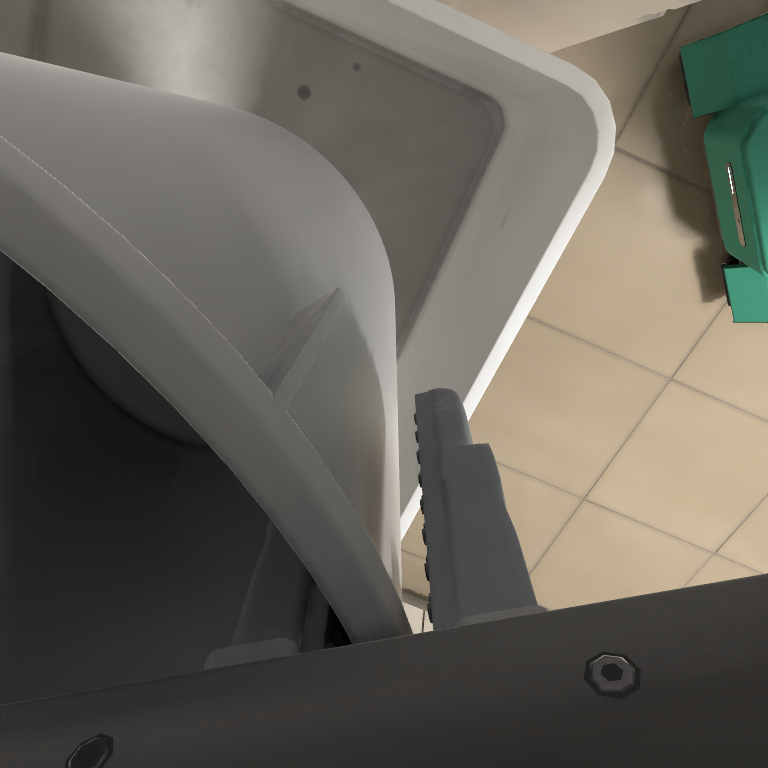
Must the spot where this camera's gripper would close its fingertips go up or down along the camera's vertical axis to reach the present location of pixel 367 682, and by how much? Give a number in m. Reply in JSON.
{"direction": "down", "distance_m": 0.017}

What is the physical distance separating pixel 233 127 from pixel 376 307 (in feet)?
0.254

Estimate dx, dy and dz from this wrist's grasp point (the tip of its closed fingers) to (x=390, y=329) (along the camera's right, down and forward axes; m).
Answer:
(0.000, -0.034, 0.091)

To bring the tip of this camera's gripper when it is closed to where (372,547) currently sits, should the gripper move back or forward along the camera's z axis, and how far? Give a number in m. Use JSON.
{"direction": "back", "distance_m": 0.065}

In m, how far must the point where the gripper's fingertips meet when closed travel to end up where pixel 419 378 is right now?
0.352

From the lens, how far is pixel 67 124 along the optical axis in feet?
0.341

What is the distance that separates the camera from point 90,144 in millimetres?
103

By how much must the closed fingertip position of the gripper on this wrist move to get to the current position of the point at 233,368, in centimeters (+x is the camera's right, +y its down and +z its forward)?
(-2.0, -1.4, -7.8)

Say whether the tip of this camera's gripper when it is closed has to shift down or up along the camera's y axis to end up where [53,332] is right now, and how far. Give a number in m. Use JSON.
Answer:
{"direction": "up", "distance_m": 0.043}

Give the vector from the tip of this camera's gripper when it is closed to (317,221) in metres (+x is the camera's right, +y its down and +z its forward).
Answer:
(-0.023, -0.064, 0.040)

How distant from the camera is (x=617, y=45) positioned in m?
0.987

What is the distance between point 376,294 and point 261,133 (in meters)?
0.078

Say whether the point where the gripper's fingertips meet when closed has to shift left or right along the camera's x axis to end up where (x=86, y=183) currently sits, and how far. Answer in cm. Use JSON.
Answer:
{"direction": "left", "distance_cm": 4.6}

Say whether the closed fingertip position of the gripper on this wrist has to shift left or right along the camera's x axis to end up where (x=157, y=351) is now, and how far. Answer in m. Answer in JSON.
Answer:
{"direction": "left", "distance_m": 0.027}

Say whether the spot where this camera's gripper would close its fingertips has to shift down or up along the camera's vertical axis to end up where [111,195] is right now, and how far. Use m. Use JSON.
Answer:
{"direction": "up", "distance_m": 0.041}

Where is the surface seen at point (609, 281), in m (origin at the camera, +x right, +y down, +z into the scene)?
(0.426, -0.194, 1.155)

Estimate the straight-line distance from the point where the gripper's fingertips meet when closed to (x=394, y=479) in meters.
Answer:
0.014

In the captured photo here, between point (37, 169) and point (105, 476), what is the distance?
31.7 cm

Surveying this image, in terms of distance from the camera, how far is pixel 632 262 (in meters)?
1.135

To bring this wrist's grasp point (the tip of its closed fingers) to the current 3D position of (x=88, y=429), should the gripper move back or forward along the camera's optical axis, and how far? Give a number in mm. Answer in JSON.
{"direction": "forward", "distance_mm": 211}
